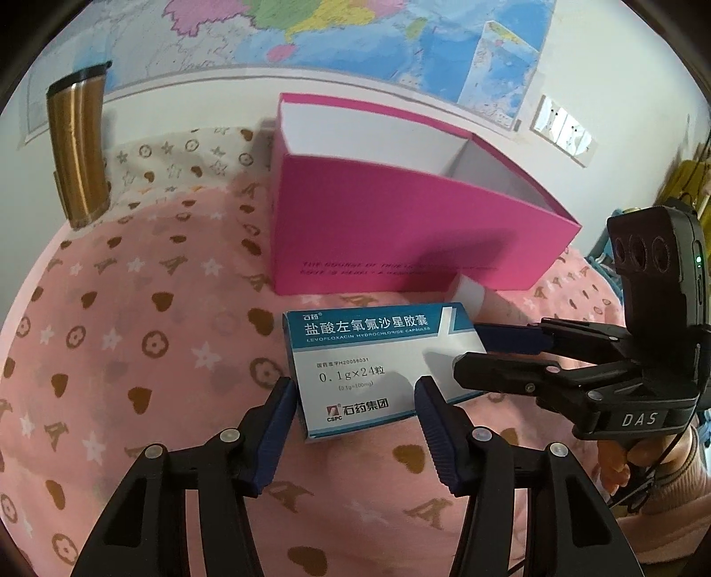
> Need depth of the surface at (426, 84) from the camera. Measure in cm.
29.1 centimetres
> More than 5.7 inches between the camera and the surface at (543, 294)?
yes
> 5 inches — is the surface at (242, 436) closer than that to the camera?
yes
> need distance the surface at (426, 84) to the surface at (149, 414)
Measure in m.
0.485 metres
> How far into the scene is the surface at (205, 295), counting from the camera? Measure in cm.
17.6 centimetres
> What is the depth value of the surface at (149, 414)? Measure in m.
0.113 metres
